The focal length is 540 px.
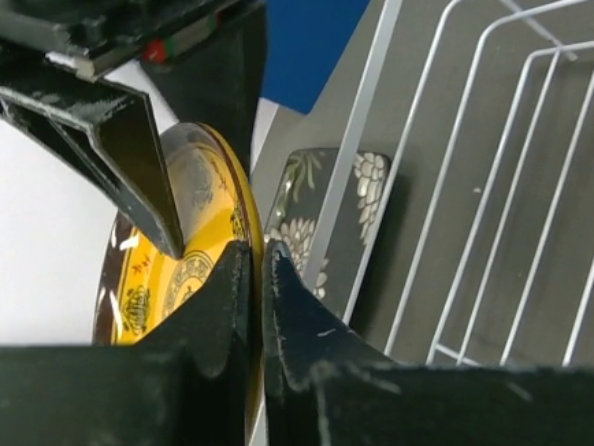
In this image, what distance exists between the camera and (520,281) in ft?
1.063

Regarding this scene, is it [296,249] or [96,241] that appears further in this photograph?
[96,241]

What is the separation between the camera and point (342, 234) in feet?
1.587

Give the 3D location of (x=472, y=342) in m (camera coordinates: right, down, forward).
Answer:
(0.107, 0.073, 0.341)

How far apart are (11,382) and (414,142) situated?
0.431 meters

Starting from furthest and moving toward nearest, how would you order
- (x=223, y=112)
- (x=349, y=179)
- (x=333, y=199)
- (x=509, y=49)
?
(x=349, y=179) > (x=509, y=49) > (x=333, y=199) > (x=223, y=112)

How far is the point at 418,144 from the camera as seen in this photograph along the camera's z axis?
437 mm

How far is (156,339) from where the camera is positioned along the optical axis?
8.2cm

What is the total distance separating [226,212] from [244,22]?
0.241 ft

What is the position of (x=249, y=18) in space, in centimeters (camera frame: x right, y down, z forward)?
(-1.8, -7.7, 19.6)

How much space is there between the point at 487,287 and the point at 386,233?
113 millimetres

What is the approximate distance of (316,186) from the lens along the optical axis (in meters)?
0.541

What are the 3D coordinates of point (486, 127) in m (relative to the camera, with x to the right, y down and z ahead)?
(0.131, -0.066, 0.378)

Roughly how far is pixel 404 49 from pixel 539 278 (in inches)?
10.26

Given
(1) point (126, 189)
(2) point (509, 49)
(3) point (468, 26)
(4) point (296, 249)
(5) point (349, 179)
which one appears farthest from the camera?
(4) point (296, 249)

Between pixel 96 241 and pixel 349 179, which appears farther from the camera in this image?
pixel 96 241

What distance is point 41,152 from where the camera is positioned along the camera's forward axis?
62.3 centimetres

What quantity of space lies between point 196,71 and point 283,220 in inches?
14.26

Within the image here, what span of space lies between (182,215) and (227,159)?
0.170ft

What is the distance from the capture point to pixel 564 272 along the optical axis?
301 mm

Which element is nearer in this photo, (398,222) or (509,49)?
(509,49)

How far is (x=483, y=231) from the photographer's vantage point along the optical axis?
1.170 ft

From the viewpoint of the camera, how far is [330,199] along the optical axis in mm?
312
